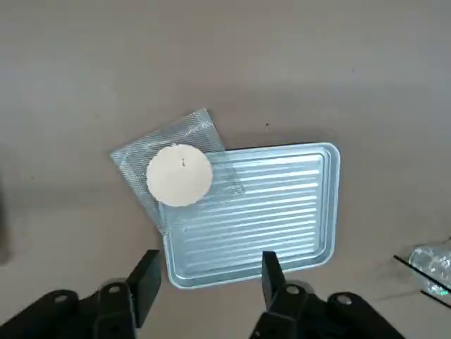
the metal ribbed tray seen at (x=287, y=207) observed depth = 0.41m
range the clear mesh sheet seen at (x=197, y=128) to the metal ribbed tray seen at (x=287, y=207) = 0.18m
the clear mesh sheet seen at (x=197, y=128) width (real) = 0.13m
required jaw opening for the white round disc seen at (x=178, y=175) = 0.08m
